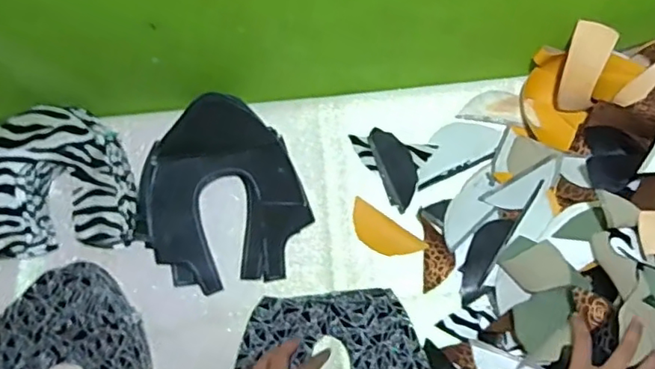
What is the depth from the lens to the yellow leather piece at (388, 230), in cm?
71.2
